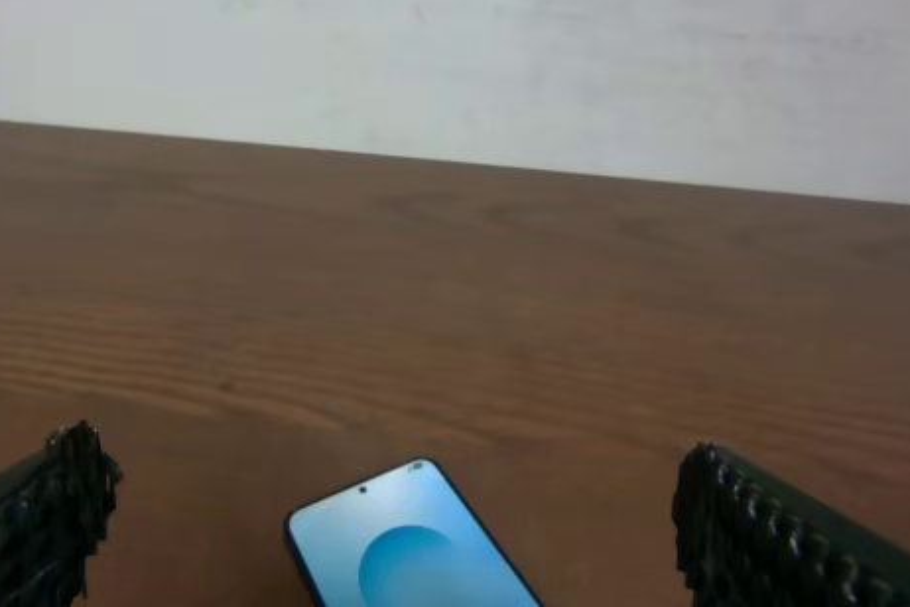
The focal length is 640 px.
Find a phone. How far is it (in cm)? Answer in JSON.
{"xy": [390, 540], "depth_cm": 26.1}
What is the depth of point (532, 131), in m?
0.599
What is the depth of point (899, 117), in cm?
57.5
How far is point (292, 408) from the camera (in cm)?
33.2
